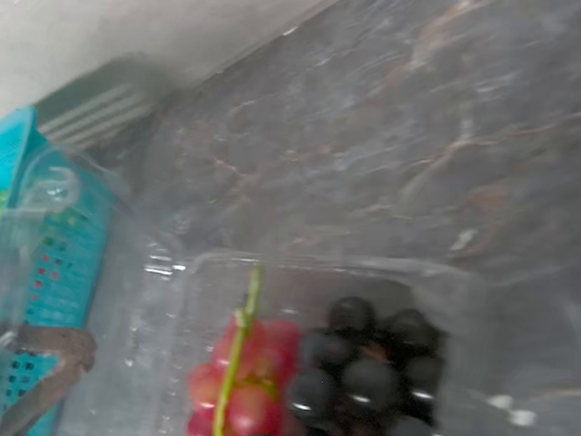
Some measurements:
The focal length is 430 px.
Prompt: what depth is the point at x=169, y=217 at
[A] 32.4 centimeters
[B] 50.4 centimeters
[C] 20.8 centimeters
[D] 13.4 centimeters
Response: A

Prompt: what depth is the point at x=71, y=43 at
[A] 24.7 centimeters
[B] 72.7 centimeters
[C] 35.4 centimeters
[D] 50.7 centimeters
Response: C

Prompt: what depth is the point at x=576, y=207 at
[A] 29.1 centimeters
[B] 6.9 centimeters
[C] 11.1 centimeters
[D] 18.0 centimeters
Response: D

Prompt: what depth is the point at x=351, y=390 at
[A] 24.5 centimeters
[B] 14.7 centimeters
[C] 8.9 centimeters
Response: B

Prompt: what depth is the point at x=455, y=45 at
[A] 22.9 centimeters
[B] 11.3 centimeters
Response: A

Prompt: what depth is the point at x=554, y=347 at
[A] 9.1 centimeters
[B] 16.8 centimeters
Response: B

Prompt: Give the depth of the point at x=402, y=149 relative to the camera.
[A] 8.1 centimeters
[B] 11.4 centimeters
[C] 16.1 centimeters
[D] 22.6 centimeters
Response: D

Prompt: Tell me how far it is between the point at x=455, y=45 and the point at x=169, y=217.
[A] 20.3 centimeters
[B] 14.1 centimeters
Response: A

